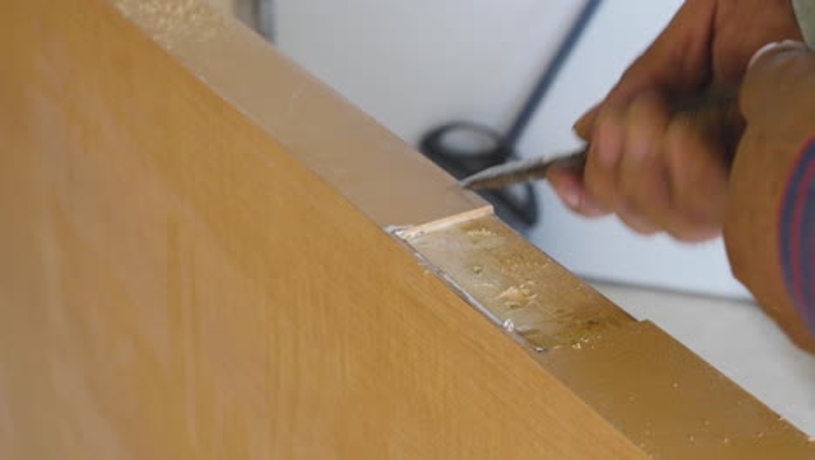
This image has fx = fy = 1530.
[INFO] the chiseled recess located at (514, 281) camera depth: 23.6 inches
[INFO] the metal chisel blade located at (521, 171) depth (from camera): 29.6 inches
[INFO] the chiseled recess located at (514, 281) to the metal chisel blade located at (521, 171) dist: 6.3 inches
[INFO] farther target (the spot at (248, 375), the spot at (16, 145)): the spot at (16, 145)
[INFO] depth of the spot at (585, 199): 28.6 inches
